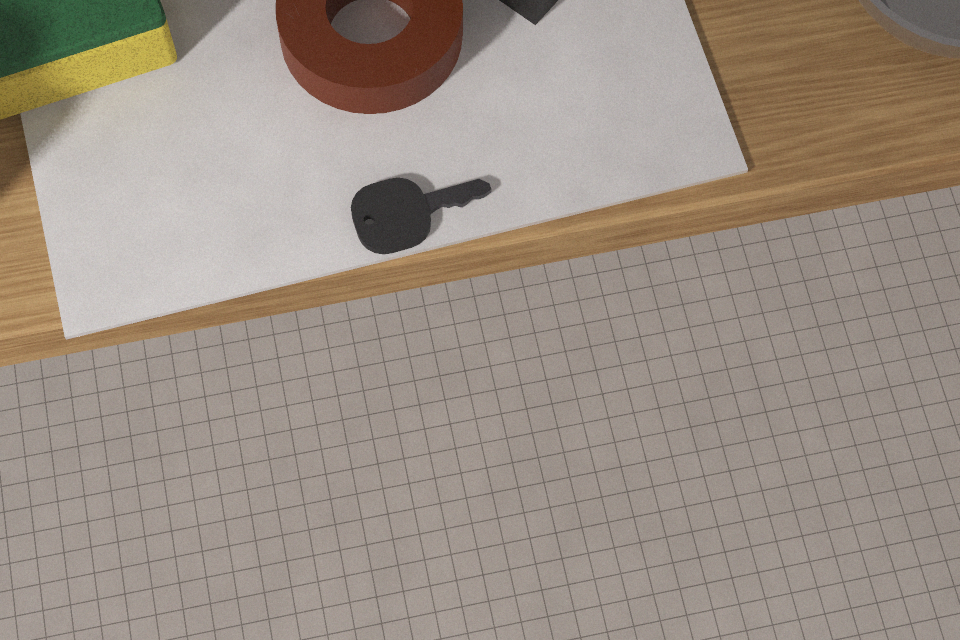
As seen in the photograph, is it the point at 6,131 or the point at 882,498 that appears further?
the point at 882,498

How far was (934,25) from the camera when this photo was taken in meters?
0.629

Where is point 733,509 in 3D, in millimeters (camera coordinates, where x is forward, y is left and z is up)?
(1347, -205, -153)

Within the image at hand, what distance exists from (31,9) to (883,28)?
308mm

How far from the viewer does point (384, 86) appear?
595mm

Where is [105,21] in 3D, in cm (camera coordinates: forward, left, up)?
(58.8, 13.2, 10.5)

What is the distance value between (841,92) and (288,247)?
214 mm

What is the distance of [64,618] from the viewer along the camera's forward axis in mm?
1305

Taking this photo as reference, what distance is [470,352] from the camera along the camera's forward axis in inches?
54.92

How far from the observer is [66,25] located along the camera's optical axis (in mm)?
587

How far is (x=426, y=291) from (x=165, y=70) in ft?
2.634

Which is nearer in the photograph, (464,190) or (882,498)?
(464,190)

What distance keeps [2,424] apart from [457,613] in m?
0.405

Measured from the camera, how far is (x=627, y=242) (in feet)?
2.033

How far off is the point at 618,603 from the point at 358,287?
765 mm

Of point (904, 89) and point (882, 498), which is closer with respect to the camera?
point (904, 89)

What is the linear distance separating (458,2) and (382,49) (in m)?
0.034

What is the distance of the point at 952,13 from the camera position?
24.85 inches

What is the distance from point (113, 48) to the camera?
594mm

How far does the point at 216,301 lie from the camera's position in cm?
58.5

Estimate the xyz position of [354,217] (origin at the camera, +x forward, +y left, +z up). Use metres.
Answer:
(0.593, 0.045, 0.037)
